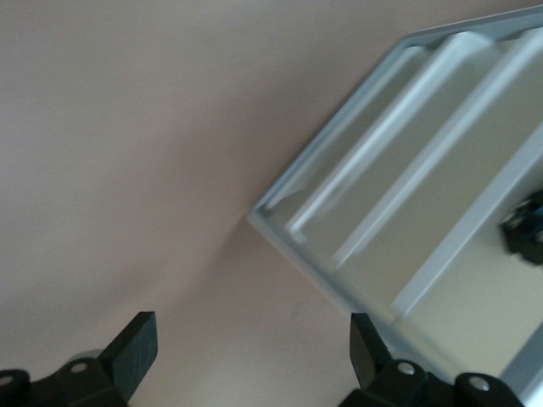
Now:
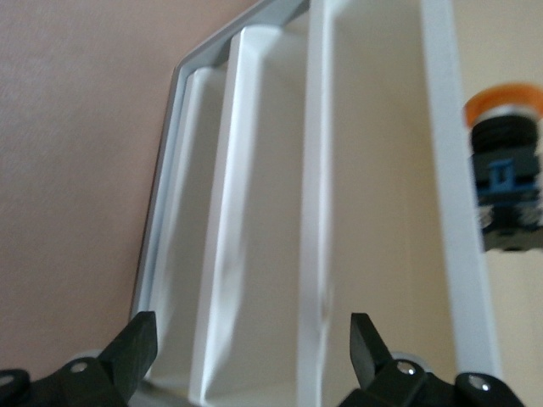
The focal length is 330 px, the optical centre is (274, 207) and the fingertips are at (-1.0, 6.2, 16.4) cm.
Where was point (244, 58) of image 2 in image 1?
[451, 53]
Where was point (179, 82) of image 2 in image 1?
[395, 50]
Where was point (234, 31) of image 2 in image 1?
[457, 30]
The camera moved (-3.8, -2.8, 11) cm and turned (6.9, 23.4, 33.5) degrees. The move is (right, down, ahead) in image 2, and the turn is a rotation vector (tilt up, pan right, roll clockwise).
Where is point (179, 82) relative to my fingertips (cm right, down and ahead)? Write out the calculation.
Same point in image 1: (395, 50)
Lens distortion: small, but the point shifts too little to triangulate reliably
Depth ~ 29.1 cm
Right of the camera = (x - centre x) * depth / focal length = (179 - 274) * 29.1 / 330 = -8.4 cm
Down from the camera = (y - centre y) * depth / focal length = (82 - 207) * 29.1 / 330 = -11.0 cm
Offset = (right, down, depth) - fingertips = (-8.4, -11.0, 29.1) - (-1.0, 6.2, 16.4) = (-7.4, -17.2, 12.7) cm
Between the fingers? no
